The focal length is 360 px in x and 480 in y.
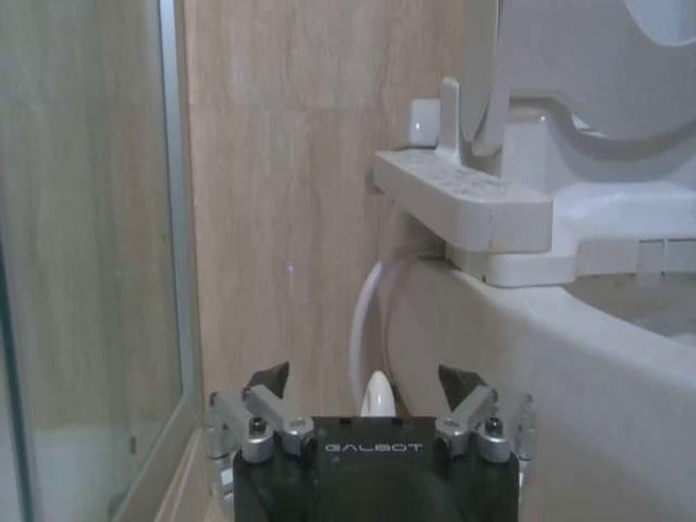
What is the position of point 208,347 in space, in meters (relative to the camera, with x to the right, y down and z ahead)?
(-0.269, 0.118, 0.658)

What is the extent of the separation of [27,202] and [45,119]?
0.074 m

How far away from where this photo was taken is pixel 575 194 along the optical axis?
1.324 ft

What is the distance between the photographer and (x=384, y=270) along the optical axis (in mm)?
479

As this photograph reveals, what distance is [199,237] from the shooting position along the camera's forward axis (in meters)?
0.646

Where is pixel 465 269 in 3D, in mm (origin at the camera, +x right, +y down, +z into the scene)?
(132, 4, 402)

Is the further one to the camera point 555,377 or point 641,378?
point 555,377

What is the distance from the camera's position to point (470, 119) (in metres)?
0.399

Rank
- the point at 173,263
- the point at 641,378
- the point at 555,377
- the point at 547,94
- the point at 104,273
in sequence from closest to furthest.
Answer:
1. the point at 641,378
2. the point at 555,377
3. the point at 547,94
4. the point at 104,273
5. the point at 173,263

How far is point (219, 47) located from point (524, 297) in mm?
600

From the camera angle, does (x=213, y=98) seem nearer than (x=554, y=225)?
No

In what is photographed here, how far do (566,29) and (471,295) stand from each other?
21.8 cm

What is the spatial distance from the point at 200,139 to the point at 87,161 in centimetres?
21.3

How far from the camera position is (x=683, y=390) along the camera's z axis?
0.189m

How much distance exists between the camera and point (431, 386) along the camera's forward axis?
0.452 meters

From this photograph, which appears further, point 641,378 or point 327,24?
point 327,24

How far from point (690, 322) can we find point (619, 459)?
30.8 centimetres

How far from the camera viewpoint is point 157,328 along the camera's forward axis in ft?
2.060

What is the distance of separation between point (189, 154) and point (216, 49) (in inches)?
5.97

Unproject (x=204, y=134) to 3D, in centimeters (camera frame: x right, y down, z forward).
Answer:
(-26.8, -17.8, 64.2)

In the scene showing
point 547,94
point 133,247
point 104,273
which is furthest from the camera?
point 133,247

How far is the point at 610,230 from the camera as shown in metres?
0.379

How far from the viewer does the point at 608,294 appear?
385 millimetres
